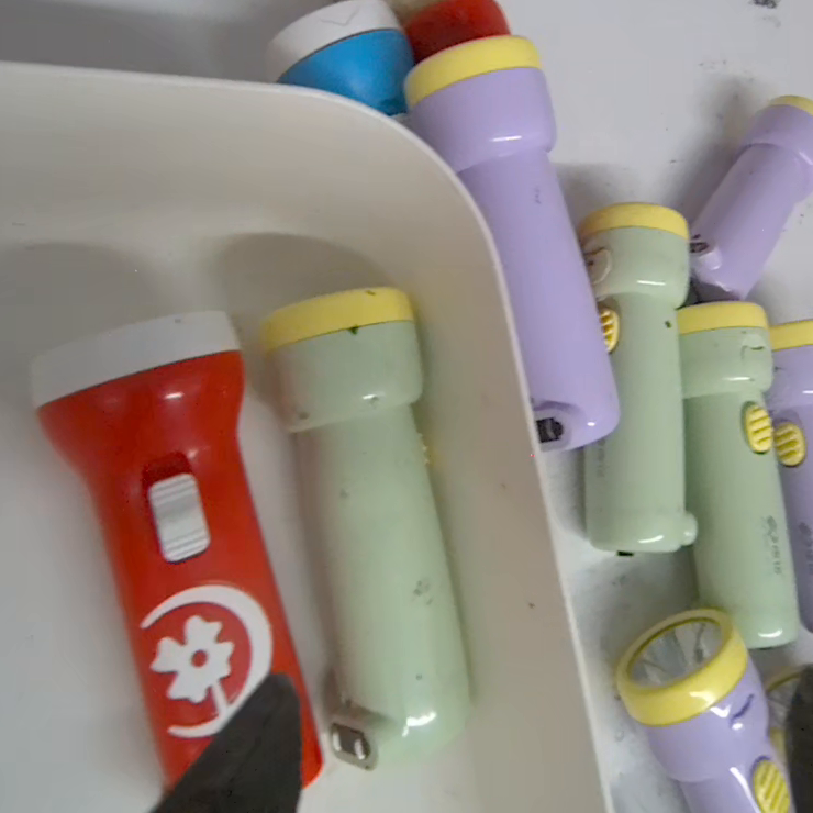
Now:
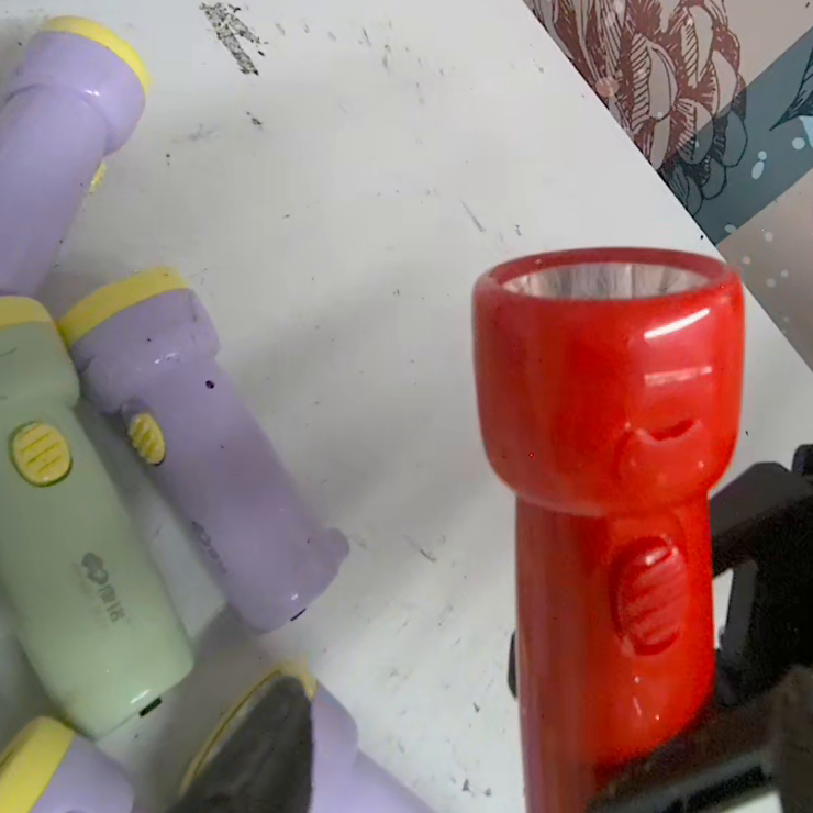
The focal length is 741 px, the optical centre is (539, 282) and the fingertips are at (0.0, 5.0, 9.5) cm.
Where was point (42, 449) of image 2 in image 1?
[762, 427]
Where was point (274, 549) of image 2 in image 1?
out of view
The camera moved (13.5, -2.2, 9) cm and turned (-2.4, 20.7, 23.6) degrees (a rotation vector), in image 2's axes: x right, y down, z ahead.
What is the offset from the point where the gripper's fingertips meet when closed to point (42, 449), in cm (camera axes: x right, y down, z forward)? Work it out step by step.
Same point in image 1: (762, 427)
Lens distortion: small
Without the rotation = (762, 427) rotated by (2.4, -20.7, -23.6) degrees = (525, 346)
Disparity in x = 525 - 42 = 483 px
Pixels from centre = 525 - 539 = -14 px
Depth = (focal length * move right - pixels from centre * move ahead) / disparity = (741 * 13.5 - (-14) * 9) / 483 = (10003.5 - (-126)) / 483 = 10129.5 / 483 = 21.0 cm
Right of the camera ≈ -14.1 cm
Down from the camera ≈ 4.4 cm
From the fingertips = (right, down, depth) - fingertips = (-14.1, 4.4, 21.0) - (0.0, 5.0, 9.5) = (-14.1, -0.6, 11.5) cm
Between the fingers? no
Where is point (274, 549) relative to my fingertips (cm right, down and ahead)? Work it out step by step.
Same point in image 1: out of view, so can't triangulate
Estimated depth ≈ 24.5 cm
Right of the camera ≈ -8.8 cm
Down from the camera ≈ 8.3 cm
From the fingertips = (right, down, depth) - fingertips = (-8.8, 8.3, 24.5) - (0.0, 5.0, 9.5) = (-8.8, 3.3, 15.0) cm
Between the fingers? no
